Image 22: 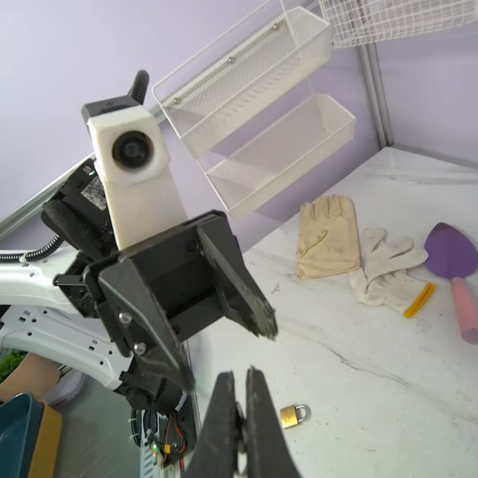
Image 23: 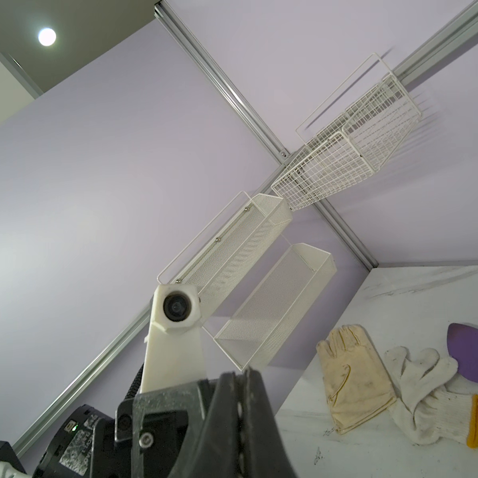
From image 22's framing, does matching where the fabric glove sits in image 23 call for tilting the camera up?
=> yes
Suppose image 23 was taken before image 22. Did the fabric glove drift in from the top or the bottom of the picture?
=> the bottom
